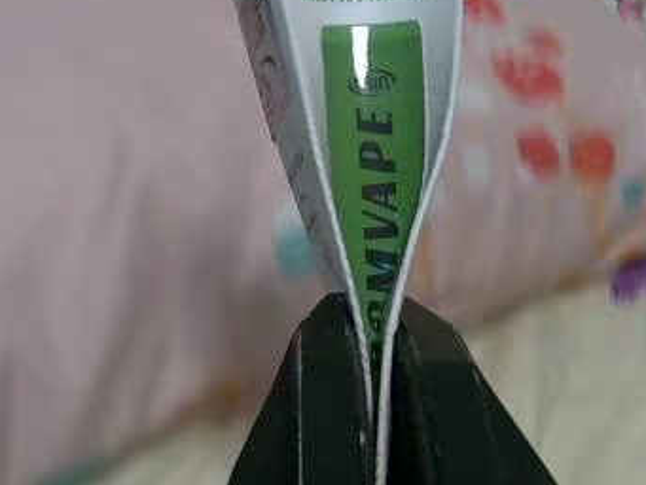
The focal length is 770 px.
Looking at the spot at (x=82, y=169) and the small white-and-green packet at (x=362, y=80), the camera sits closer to the small white-and-green packet at (x=362, y=80).
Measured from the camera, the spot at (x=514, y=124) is 38.6 cm away.
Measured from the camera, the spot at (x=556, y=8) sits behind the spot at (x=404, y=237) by 36.1 cm.
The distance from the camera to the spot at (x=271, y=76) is 12.8 cm.
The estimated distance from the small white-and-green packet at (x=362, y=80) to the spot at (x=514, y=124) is 28.5 cm.
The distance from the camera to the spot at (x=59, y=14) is 35.9 cm.
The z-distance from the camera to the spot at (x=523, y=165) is 38.2 cm.
